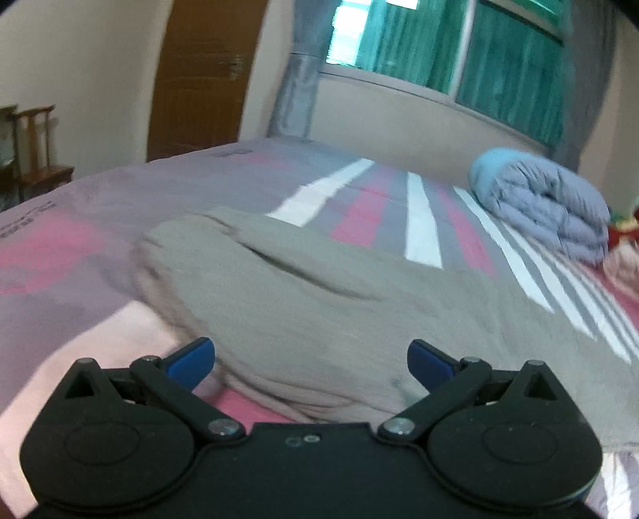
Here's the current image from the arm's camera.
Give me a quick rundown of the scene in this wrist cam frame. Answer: The gripper is facing a bed with a striped, multicolored cover and a grey cloth spread out on top. A rolled-up quilt sits toward the right, under a window with curtains. A door and a wooden chair are in the background on the left.
Need depth of the brown door at pixel <200, 76> from the camera. [centimetres] Answer: About 148 cm
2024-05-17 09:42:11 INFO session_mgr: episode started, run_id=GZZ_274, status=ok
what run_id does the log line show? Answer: The run_id is GZZ_274.
which is deeper point <471, 127> or point <428, 224> Answer: Point <471, 127>
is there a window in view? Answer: Yes, there's a window on the back wall.
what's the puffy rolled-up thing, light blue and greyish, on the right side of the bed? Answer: A folded quilt or comforter
